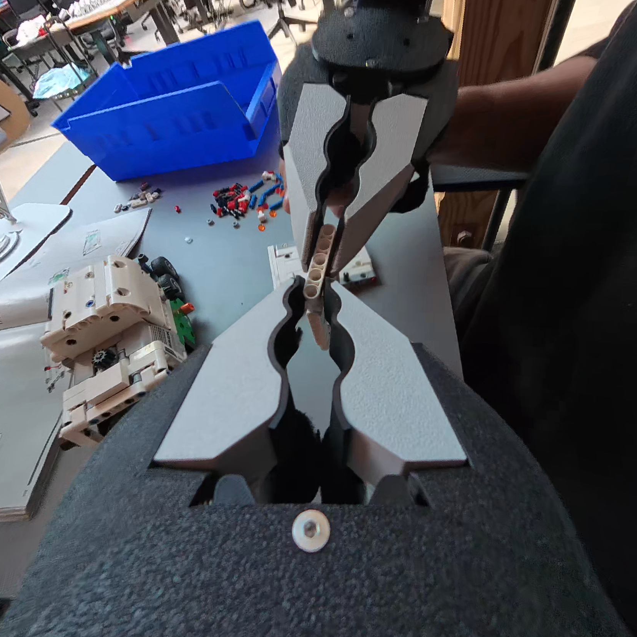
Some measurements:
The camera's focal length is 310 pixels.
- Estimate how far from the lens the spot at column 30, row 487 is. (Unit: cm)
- 24.7cm.
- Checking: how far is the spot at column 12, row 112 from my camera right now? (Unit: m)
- 0.416m.
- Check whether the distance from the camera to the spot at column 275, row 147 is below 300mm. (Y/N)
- N.
